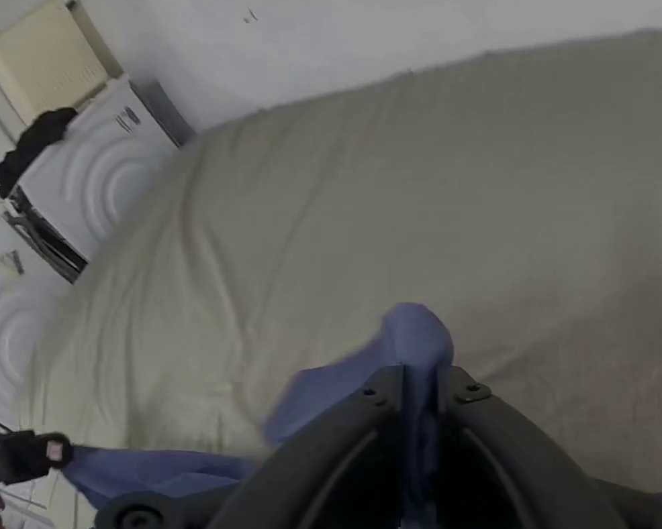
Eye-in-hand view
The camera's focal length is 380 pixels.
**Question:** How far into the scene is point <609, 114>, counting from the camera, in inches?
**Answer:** Roughly 14.8 inches from the viewpoint.

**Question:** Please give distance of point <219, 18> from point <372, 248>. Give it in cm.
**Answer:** I get 95.9 centimeters.

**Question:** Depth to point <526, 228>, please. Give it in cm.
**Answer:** It's 35.3 centimeters away.

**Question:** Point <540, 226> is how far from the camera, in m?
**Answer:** 0.344 meters, roughly.

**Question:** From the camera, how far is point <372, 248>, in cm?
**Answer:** Around 45.7 centimeters.

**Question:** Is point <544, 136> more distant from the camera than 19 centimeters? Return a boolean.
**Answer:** true

